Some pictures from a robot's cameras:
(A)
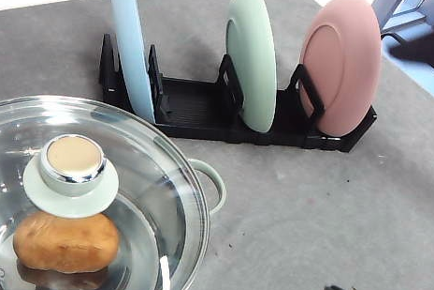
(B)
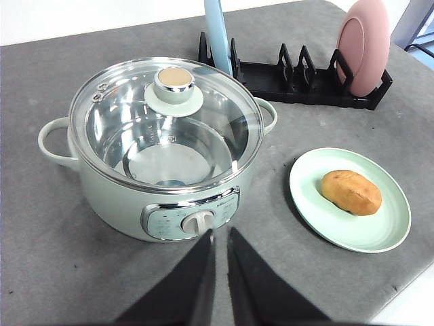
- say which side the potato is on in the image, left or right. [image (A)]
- Left.
